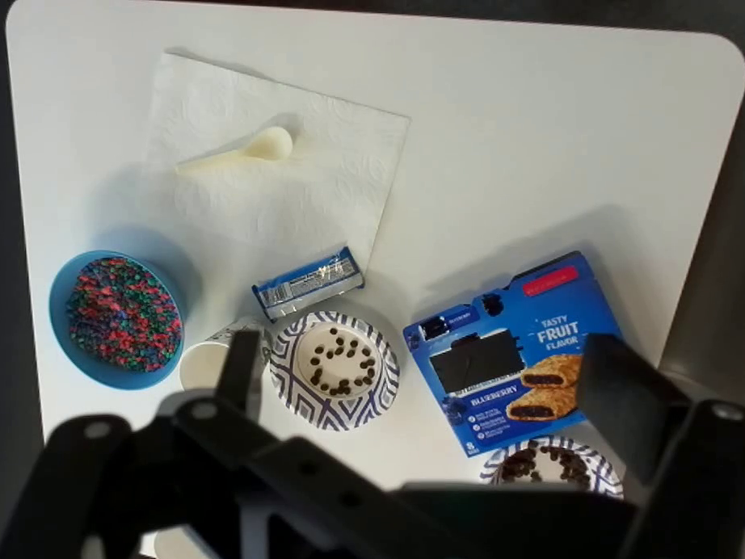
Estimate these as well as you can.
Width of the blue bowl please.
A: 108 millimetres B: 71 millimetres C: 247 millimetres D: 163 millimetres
D
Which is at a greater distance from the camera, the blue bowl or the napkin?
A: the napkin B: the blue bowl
B
